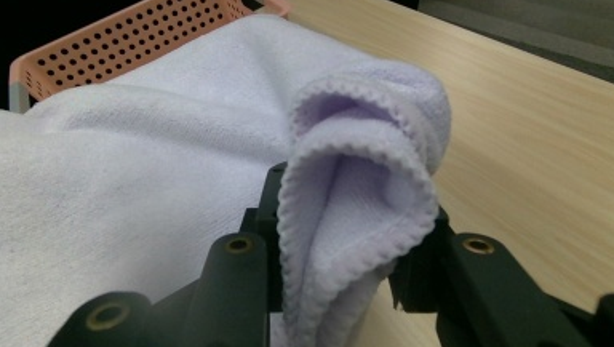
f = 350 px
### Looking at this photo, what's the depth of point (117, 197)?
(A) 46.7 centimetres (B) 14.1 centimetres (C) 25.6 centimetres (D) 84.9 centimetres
B

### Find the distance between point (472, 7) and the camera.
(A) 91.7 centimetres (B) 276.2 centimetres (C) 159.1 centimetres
C

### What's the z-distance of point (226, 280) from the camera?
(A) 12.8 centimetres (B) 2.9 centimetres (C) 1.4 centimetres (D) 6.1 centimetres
D

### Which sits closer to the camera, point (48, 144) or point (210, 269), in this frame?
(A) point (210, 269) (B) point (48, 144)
A

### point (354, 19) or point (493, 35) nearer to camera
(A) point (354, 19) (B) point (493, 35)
A

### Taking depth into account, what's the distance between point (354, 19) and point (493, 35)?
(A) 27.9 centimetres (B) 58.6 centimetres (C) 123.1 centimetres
C

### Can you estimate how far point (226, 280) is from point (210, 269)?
0.5 centimetres.

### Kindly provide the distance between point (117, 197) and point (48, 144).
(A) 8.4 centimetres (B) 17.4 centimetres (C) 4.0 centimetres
C

